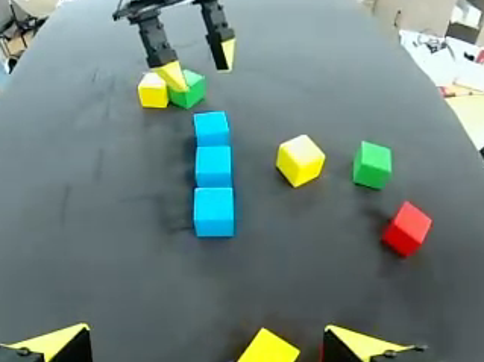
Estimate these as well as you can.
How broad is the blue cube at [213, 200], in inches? 1.2 in
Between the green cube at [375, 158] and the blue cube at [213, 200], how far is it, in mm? 156 mm
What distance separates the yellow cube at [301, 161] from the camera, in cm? 26.2 cm
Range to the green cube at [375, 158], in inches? 10.3 in
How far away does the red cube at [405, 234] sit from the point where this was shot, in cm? 22.4 cm
